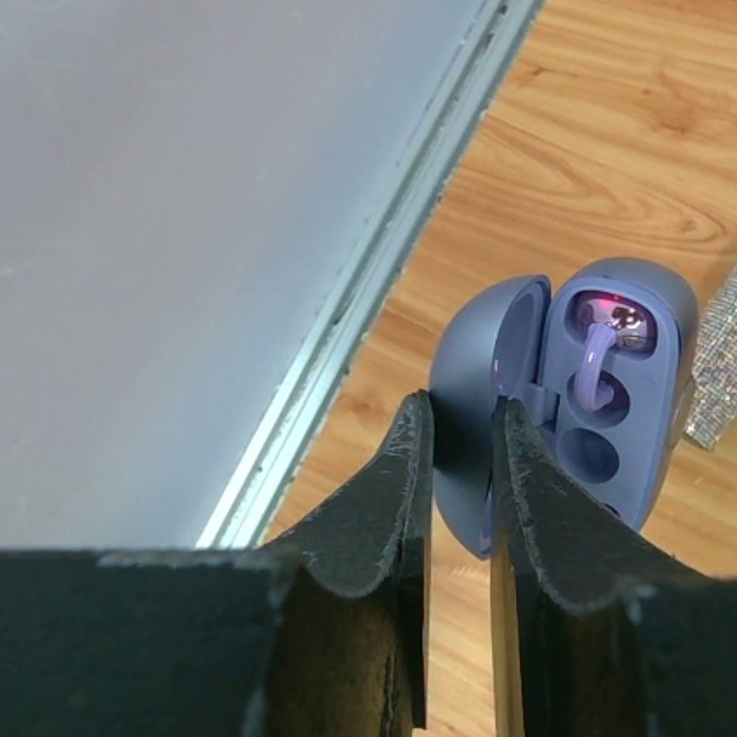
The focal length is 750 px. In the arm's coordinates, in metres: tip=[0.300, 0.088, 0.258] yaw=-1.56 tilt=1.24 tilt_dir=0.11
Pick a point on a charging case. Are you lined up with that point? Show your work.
Charging case: pixel (593, 400)
Going straight down, the gripper lands at: (601, 518)
Offset right in the picture ≈ 0.025 m
Offset up in the picture ≈ 0.002 m
Picture right, in the arm's axes = (cos(yaw), sin(yaw)) = (cos(-1.56), sin(-1.56)) = (0.011, -1.000)
Picture up, in the arm's axes = (-sin(yaw), cos(yaw)) = (1.000, 0.011)
Move = offset right * picture right + offset up * picture up = 0.025 * (0.011, -1.000) + 0.002 * (1.000, 0.011) = (0.002, -0.025) m
Goal = tip + move = (0.300, 0.088) + (0.002, -0.025) = (0.302, 0.063) m
Length of the move = sqrt(0.002^2 + (-0.025)^2) = 0.025 m
Lined up (within 0.02 m)? 0.025 >= 0.02, so no
